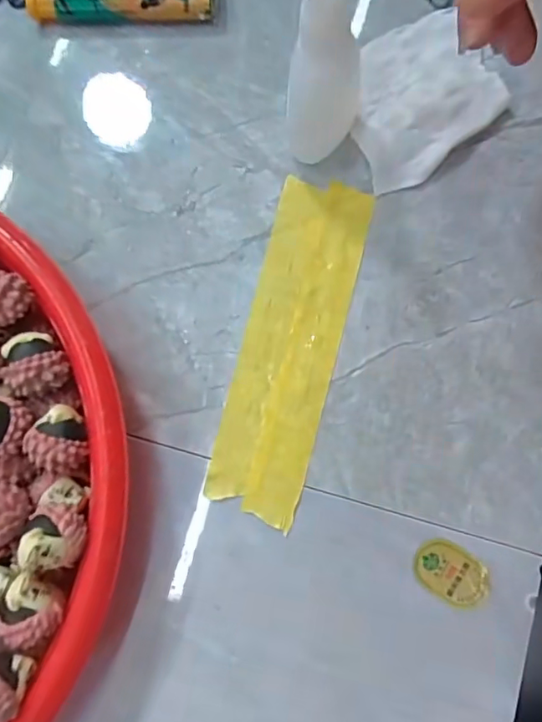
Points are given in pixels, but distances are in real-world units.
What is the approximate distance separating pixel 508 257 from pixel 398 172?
5.5cm

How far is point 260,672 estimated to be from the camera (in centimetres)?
17.8

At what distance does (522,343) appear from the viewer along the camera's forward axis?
200 mm

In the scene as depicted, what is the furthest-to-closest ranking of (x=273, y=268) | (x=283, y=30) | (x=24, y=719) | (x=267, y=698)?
(x=283, y=30) → (x=273, y=268) → (x=267, y=698) → (x=24, y=719)

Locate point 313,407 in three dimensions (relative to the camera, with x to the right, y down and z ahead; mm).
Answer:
(16, 17, 198)

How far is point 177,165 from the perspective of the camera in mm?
224

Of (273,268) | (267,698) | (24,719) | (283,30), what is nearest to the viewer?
(24,719)

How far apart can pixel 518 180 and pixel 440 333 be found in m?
0.074

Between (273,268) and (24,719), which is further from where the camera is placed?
(273,268)

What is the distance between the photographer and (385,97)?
22.5 cm

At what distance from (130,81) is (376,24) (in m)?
0.107

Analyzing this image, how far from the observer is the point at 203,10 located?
231 millimetres

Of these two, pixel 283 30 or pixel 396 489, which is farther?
pixel 283 30

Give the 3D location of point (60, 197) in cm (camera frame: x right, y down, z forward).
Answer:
(-8.4, -6.6, 22.2)

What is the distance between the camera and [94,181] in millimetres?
223

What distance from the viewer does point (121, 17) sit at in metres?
0.234

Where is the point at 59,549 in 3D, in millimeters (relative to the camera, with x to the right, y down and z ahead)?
(-62, 56, 159)

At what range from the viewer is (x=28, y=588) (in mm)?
160

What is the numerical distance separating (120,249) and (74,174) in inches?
1.56

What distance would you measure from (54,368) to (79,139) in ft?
0.350

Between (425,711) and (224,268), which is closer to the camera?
(425,711)

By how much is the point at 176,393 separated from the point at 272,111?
0.123m

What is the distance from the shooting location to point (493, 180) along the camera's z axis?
0.216 meters
